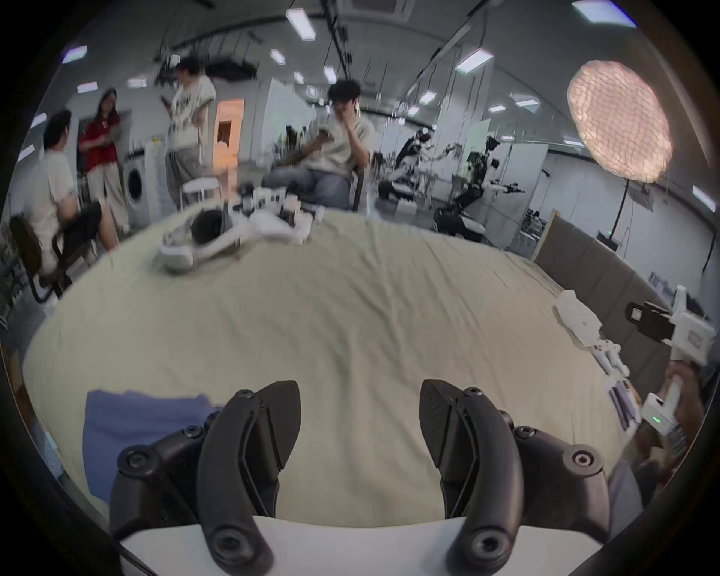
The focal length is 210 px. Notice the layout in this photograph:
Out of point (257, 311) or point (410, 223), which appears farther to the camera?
point (410, 223)

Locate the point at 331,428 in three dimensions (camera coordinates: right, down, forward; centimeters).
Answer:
(-3.6, 17.1, 22.1)

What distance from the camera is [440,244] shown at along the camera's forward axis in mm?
878

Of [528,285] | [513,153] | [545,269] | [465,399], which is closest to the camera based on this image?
[465,399]

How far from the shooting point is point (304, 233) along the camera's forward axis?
24.90 inches

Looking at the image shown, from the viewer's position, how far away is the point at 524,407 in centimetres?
27.0

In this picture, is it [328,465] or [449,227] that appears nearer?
[328,465]

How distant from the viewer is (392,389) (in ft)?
0.933

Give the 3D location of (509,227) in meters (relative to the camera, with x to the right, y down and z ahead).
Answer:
(2.167, -0.899, 2.533)

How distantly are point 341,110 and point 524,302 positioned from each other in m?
1.434

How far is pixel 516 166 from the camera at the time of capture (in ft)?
7.462

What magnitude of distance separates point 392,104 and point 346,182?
20.946ft

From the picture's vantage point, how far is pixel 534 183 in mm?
1911

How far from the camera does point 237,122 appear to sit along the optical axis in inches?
179.78

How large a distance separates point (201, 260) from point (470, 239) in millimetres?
2844

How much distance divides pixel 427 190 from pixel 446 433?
14.770 ft

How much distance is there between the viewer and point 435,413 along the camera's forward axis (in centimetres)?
9.0

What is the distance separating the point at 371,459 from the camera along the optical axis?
0.196 m

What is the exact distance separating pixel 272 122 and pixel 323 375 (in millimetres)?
7355

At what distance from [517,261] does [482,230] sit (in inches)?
68.82

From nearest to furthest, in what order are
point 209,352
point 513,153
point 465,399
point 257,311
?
point 465,399
point 209,352
point 257,311
point 513,153

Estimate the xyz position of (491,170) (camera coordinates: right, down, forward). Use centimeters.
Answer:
(158.2, -143.4, 199.4)

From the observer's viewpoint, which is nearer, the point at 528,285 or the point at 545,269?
the point at 528,285
